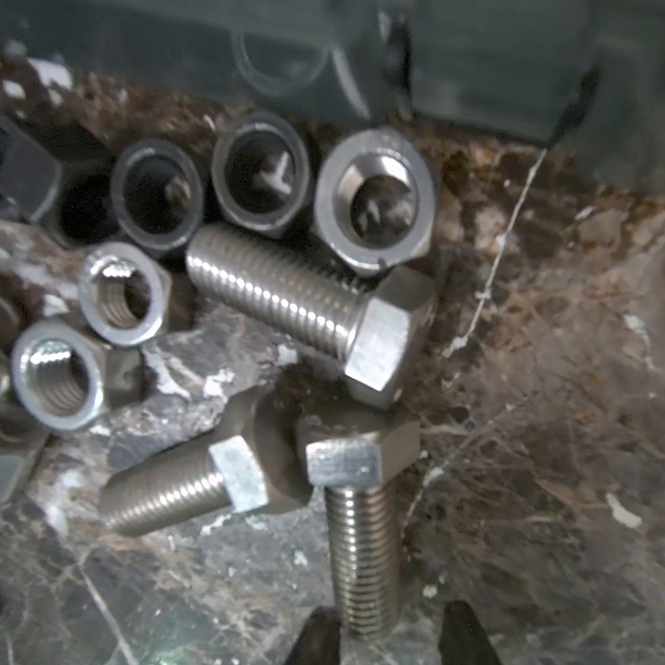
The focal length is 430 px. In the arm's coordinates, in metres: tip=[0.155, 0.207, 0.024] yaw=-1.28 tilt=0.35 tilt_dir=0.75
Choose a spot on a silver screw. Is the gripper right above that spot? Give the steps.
Silver screw: at (362, 533)
Where the gripper would land: (390, 611)
Error right in the picture ≈ -0.006 m
Error up in the picture ≈ 0.019 m
Picture right, in the arm's axes = (cos(yaw), sin(yaw)) = (cos(-1.28), sin(-1.28)) = (0.287, -0.958)
Picture up, in the arm's axes = (-sin(yaw), cos(yaw)) = (0.958, 0.287)
Move = error right * picture right + error up * picture up = -0.006 * (0.287, -0.958) + 0.019 * (0.958, 0.287) = (0.016, 0.011) m
New position = tip + move = (0.155, 0.207) + (0.016, 0.011) = (0.171, 0.218) m
Distance to move = sqrt(0.016^2 + 0.011^2) = 0.019 m
Lined up (within 0.02 m)? 0.019 < 0.02, so yes
